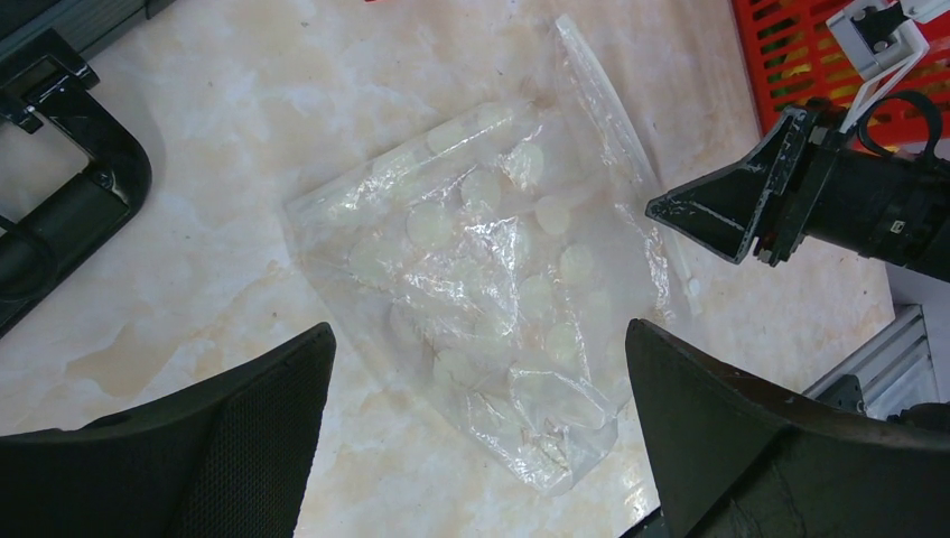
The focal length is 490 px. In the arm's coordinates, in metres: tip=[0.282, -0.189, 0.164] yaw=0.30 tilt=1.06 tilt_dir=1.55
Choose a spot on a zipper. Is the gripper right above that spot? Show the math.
Zipper: pixel (606, 94)
Where the gripper would land: (355, 327)
Gap right in the image ≈ 0.194 m
Gap up in the image ≈ 0.186 m
Image right, in the arm's axes = (cos(yaw), sin(yaw)) = (cos(0.30), sin(0.30)) = (0.955, 0.296)
Image up, in the arm's axes = (-sin(yaw), cos(yaw)) = (-0.296, 0.955)
Move = gap right × image right + gap up × image up = 0.194 × (0.955, 0.296) + 0.186 × (-0.296, 0.955) = (0.130, 0.235) m
Target = tip + move = (0.282, -0.189) + (0.130, 0.235) = (0.412, 0.046) m
Length of the move = √(0.130² + 0.235²) = 0.269 m
Lined up (within 0.02 m)? 0.269 ≥ 0.02, so no
